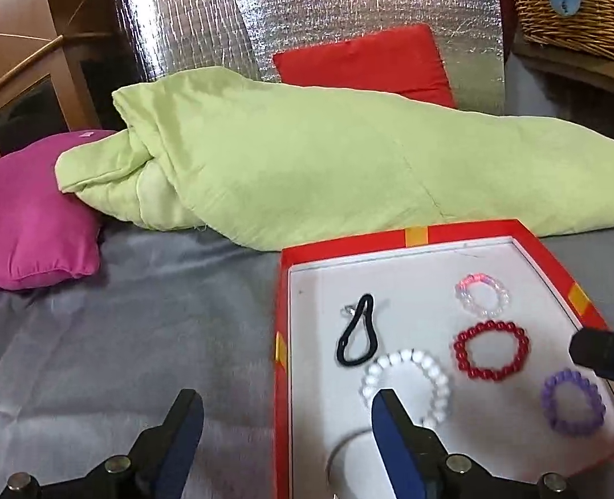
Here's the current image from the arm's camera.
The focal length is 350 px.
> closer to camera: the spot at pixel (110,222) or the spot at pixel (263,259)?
the spot at pixel (263,259)
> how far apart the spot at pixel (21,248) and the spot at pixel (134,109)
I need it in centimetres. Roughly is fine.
24 cm
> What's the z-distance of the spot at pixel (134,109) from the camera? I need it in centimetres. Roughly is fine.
38 cm
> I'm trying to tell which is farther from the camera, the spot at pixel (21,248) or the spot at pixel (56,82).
the spot at pixel (56,82)
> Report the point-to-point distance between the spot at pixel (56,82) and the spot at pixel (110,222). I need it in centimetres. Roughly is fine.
49 cm
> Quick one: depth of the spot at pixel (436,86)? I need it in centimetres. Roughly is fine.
75 cm
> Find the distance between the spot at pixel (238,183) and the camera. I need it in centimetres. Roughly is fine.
36 cm
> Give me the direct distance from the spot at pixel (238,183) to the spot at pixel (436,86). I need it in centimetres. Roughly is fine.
65 cm
